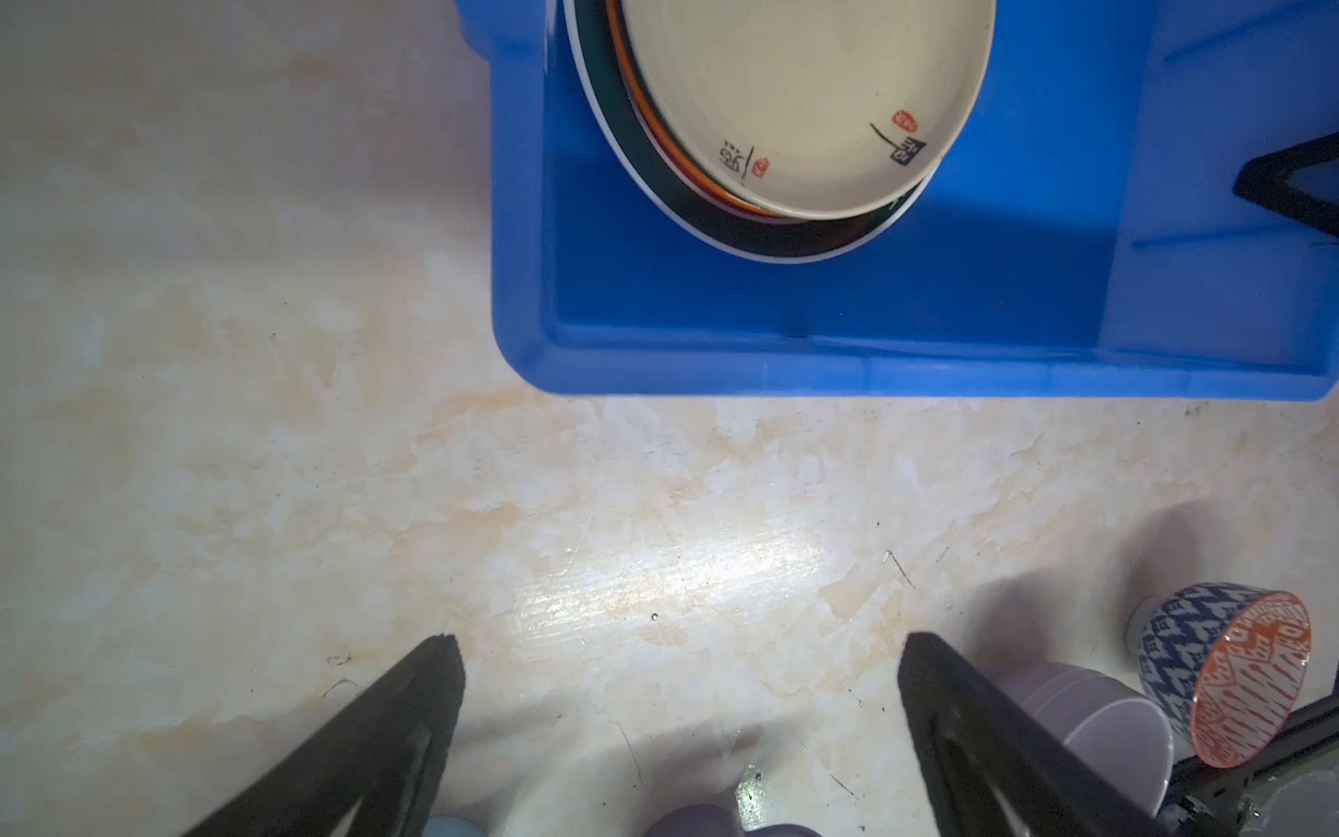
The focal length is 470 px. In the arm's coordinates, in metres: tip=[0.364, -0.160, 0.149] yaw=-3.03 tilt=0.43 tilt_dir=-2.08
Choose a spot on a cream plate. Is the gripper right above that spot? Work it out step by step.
Cream plate: at (816, 100)
Where the gripper would land: (595, 480)
Error right in the picture ≈ 0.073 m
Error up in the picture ≈ 0.142 m
Picture right, in the arm's axes = (cos(yaw), sin(yaw)) = (cos(-3.03), sin(-3.03)) = (-0.994, -0.111)
Picture up, in the arm's axes = (-sin(yaw), cos(yaw)) = (0.111, -0.994)
Move = error right × picture right + error up × picture up = 0.073 × (-0.994, -0.111) + 0.142 × (0.111, -0.994) = (-0.057, -0.149) m
Goal = tip + move = (0.364, -0.160) + (-0.057, -0.149) = (0.307, -0.309) m
Distance to move = √((-0.057)² + (-0.149)²) = 0.160 m
Lined up (within 0.02 m)? 0.160 ≥ 0.02, so no
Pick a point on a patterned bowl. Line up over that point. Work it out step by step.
Patterned bowl: at (1197, 664)
Where the gripper would land: (595, 480)
Error right in the picture ≈ 0.367 m
Error up in the picture ≈ -0.127 m
Picture right, in the arm's axes = (cos(yaw), sin(yaw)) = (cos(-3.03), sin(-3.03)) = (-0.994, -0.111)
Picture up, in the arm's axes = (-sin(yaw), cos(yaw)) = (0.111, -0.994)
Move = error right × picture right + error up × picture up = 0.367 × (-0.994, -0.111) + (-0.127) × (0.111, -0.994) = (-0.379, 0.086) m
Goal = tip + move = (0.364, -0.160) + (-0.379, 0.086) = (-0.015, -0.074) m
Distance to move = √((-0.379)² + 0.086²) = 0.389 m
Lined up already (within 0.02 m)? 0.389 ≥ 0.02, so no
